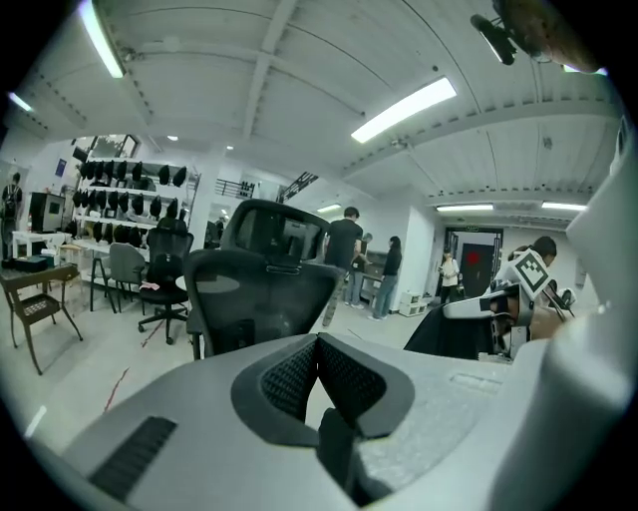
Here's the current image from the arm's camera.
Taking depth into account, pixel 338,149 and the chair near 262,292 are 2.81 metres apart.
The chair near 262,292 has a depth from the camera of 0.45 metres.
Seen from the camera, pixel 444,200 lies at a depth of 2.84 metres.
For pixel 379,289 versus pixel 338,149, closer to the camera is pixel 338,149.
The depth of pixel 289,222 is 0.39 metres.
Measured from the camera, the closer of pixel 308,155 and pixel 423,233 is pixel 308,155.
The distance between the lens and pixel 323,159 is 2.73 metres.
